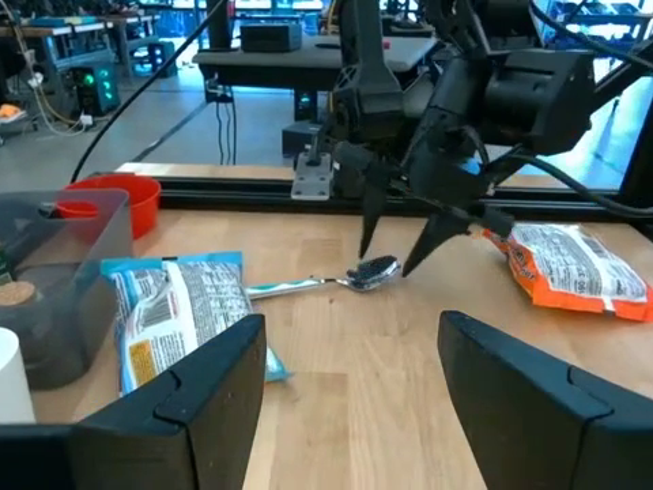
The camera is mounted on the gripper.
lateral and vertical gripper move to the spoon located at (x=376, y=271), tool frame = 2.2 in right, then 4.4 in down
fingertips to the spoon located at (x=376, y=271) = 12.8 in
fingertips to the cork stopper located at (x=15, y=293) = 12.0 in
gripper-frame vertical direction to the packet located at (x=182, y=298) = down
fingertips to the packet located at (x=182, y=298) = 9.9 in
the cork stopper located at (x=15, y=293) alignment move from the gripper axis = 8.8 in left, then 3.3 in down
